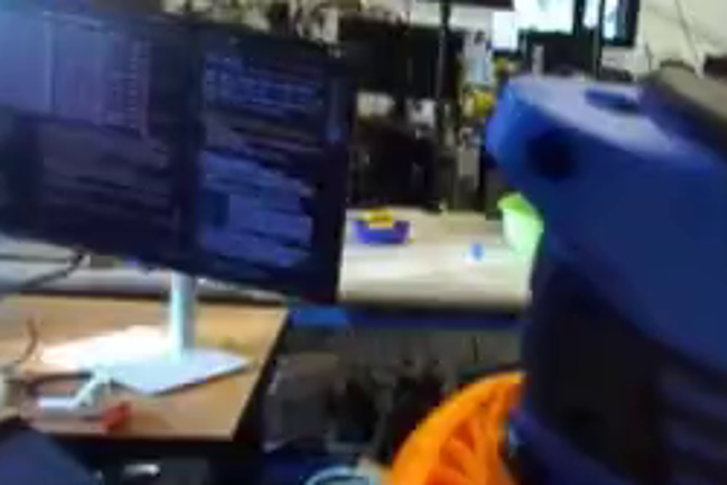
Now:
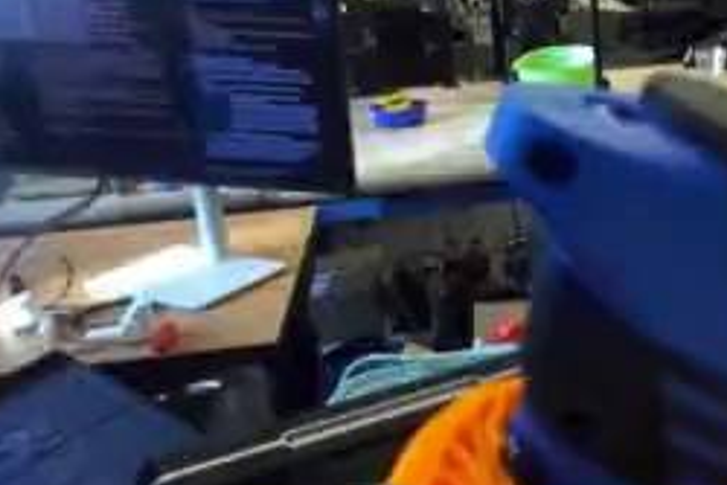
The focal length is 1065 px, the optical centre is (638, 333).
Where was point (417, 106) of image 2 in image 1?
[399, 226]
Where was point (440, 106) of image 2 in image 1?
[421, 230]
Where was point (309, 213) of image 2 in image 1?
[281, 315]
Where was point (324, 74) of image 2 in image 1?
[327, 189]
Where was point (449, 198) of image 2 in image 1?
[412, 319]
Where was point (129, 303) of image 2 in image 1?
[88, 377]
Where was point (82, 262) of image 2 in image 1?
[47, 330]
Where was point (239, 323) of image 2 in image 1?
[194, 413]
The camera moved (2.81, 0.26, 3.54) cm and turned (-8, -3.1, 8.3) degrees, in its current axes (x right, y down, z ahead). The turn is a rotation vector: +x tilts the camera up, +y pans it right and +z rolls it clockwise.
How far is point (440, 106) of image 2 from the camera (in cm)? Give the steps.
Same point in image 1: (421, 230)
Lens distortion: small
Corrected for the turn = (421, 230) rotated by (8, 3.1, -8.3) degrees = (453, 108)
Shift in x = 453 - 440 = 13 px
Pixels from centre = 453 - 638 = -185 px
Depth = (focal length * move right - pixels from centre * move ahead) / shift = (1065 * 2.81 - (-185) * 3.54) / 13 = (2992.65 - (-654.9)) / 13 = 3647.55 / 13 = 280.6 cm
